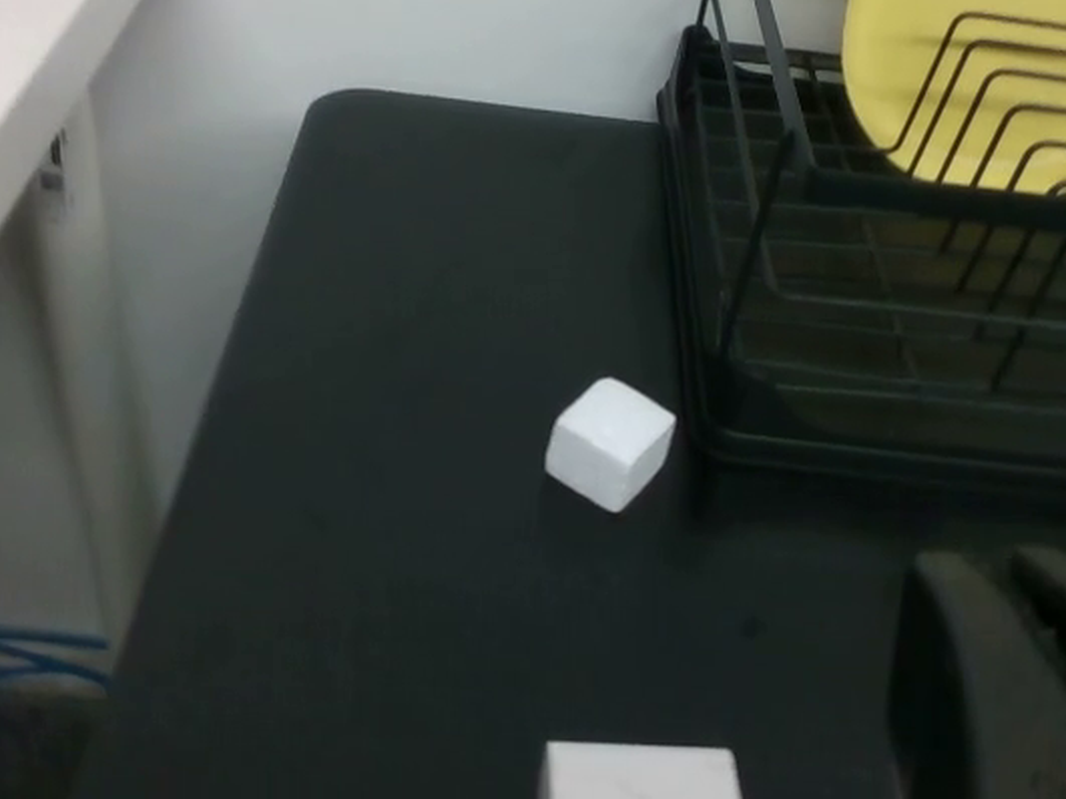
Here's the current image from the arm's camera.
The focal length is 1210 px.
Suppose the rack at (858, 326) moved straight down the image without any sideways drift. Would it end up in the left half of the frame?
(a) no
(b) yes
(a)
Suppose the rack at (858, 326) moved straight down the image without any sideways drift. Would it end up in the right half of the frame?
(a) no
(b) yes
(b)
